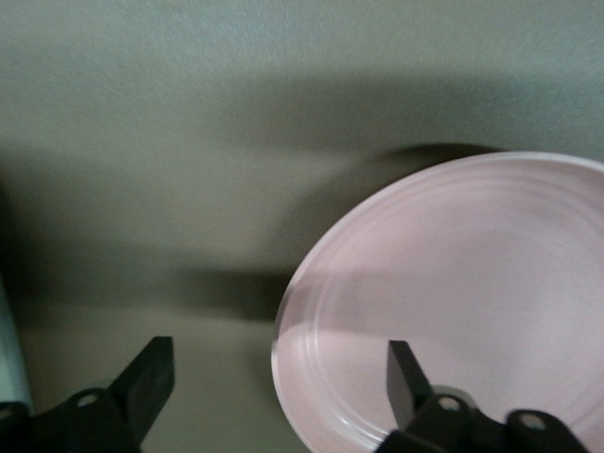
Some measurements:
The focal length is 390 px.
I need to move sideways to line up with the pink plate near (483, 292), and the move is 99 mm right.
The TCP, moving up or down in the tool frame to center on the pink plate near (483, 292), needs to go 22 mm up.
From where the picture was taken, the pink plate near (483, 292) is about 193 mm away.
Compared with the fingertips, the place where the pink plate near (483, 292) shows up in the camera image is higher.
